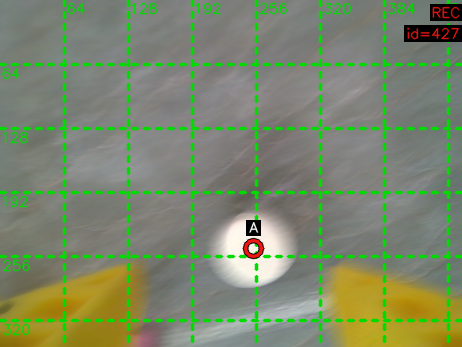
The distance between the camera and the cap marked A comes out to 16 cm.
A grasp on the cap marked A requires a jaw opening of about 4 cm.
